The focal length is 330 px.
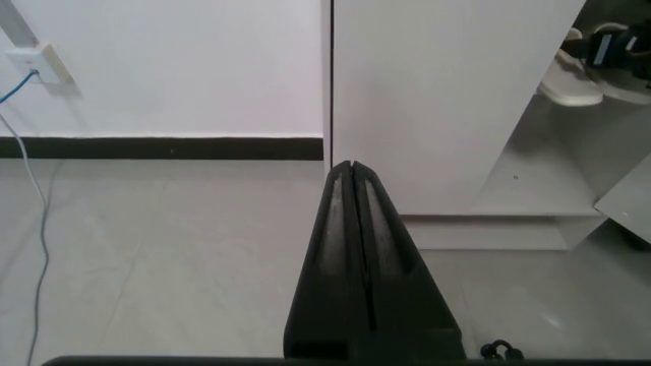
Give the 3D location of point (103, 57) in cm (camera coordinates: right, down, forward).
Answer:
(-37.2, -22.1, 55.7)

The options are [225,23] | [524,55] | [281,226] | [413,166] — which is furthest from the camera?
[281,226]

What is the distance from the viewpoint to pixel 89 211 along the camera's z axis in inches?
25.50

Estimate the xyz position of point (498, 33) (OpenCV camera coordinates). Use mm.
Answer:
(157, -137, 290)

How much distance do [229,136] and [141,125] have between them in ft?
0.570

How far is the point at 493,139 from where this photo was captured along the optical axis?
38.3cm

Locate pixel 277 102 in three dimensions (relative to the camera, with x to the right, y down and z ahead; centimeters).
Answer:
(-8.5, -16.0, 62.0)

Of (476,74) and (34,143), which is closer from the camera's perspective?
(476,74)

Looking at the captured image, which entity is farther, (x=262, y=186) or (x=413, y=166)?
(x=262, y=186)

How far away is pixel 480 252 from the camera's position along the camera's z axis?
0.595m

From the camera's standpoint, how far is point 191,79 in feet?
1.925

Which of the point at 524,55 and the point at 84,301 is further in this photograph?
the point at 84,301

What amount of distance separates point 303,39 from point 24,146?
64.4cm

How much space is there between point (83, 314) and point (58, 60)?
1.410 ft

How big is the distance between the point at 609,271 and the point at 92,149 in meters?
1.030

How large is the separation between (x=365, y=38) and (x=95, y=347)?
581mm

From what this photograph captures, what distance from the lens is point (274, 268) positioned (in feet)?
1.890

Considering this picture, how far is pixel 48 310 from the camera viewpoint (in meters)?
0.539

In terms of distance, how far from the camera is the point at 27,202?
0.663 meters

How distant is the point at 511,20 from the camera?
0.282 metres

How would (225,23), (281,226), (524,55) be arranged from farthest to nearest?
(281,226) → (225,23) → (524,55)

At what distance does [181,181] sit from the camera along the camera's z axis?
0.689 metres

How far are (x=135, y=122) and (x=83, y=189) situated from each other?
0.597 ft
